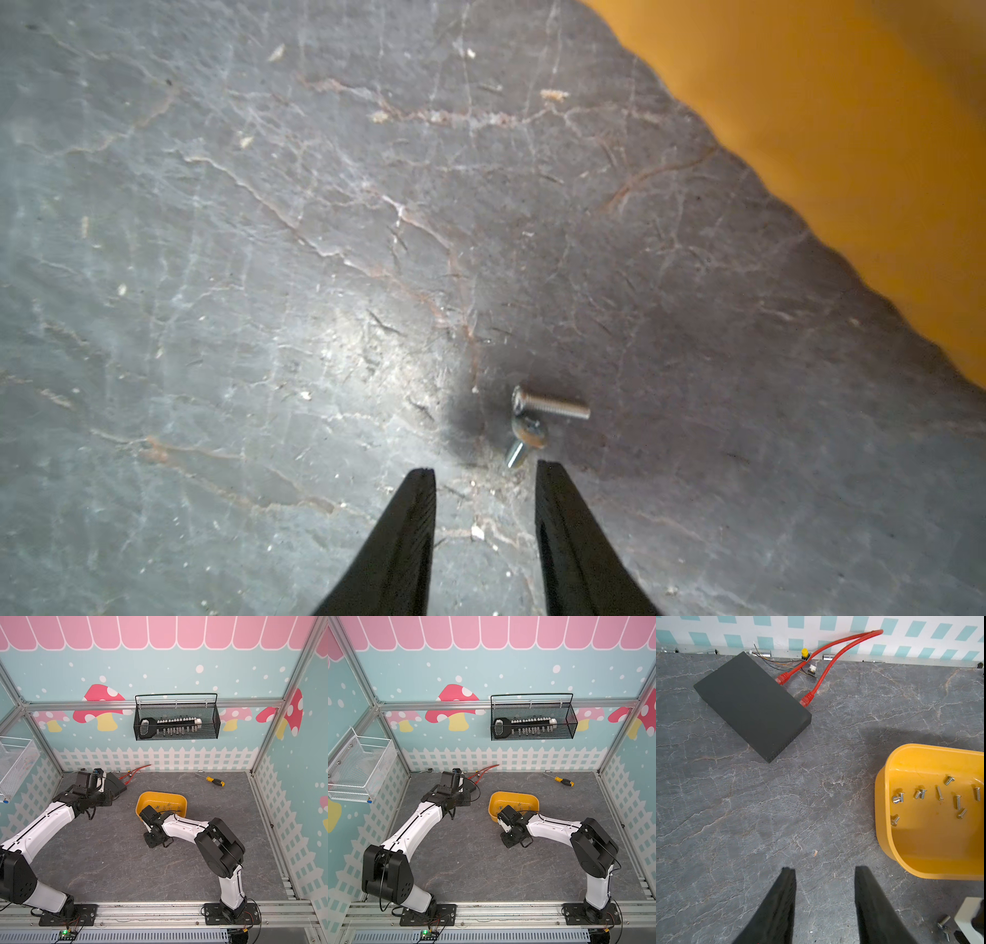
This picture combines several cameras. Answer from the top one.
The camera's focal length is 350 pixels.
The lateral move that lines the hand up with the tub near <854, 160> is 8.9 cm right.
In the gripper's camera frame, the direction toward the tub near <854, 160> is up.
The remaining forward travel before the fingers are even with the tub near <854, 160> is 2.7 cm.
